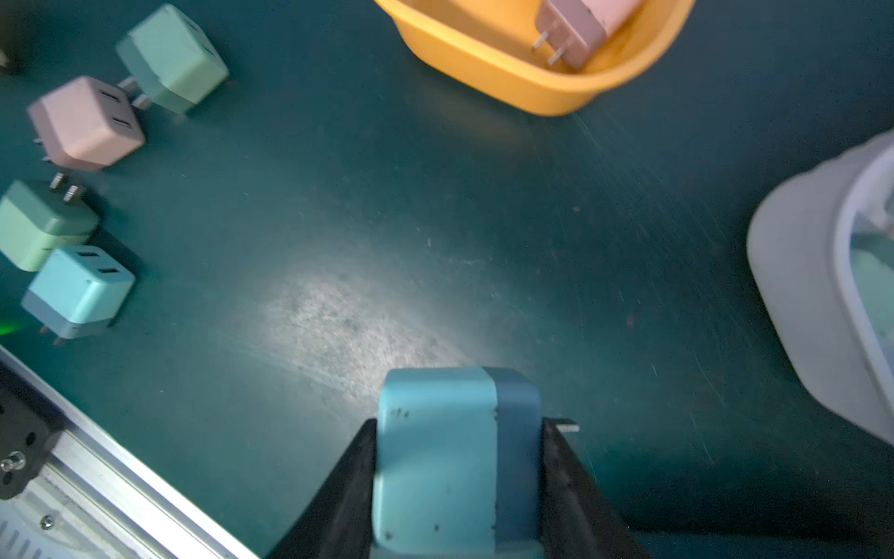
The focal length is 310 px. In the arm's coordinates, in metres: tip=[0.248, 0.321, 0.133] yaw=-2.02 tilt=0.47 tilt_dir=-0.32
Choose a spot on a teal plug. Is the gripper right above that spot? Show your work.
Teal plug: at (436, 460)
Going straight down, the gripper lands at: (462, 447)
Offset right in the image ≈ -0.007 m
Offset up in the image ≈ 0.003 m
Image right, in the arm's axes = (cos(yaw), sin(yaw)) = (cos(-2.02), sin(-2.02)) = (-0.434, -0.901)
Image up, in the arm's axes = (-sin(yaw), cos(yaw)) = (0.901, -0.434)
Move = offset right × image right + offset up × image up = -0.007 × (-0.434, -0.901) + 0.003 × (0.901, -0.434) = (0.006, 0.005) m
Target = tip + move = (0.248, 0.321) + (0.006, 0.005) = (0.254, 0.326) m
Distance to move = √(0.006² + 0.005²) = 0.008 m
Lined up (within 0.02 m)? 0.008 < 0.02, so yes
